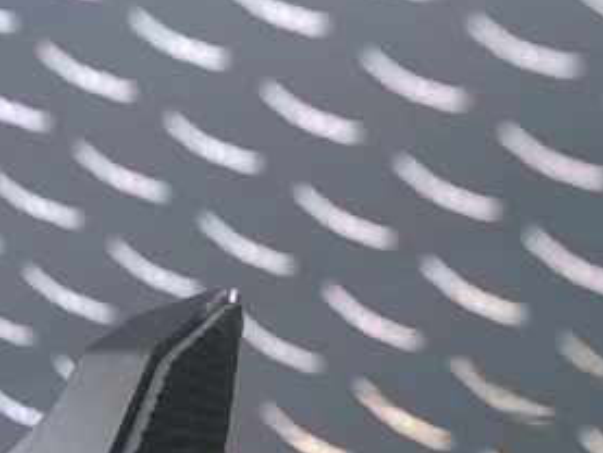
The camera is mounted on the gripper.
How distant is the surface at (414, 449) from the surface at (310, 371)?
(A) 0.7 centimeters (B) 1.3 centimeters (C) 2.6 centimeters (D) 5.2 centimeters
C
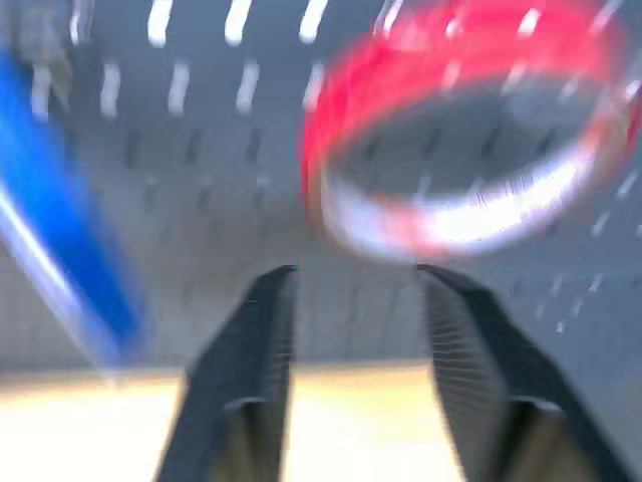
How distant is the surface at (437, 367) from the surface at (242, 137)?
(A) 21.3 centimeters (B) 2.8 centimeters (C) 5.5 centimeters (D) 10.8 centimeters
D
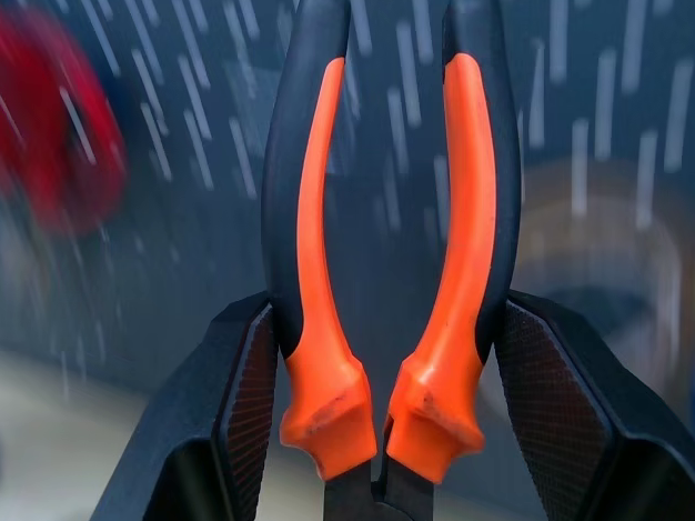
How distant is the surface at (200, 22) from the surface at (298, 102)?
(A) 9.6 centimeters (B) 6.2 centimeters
A
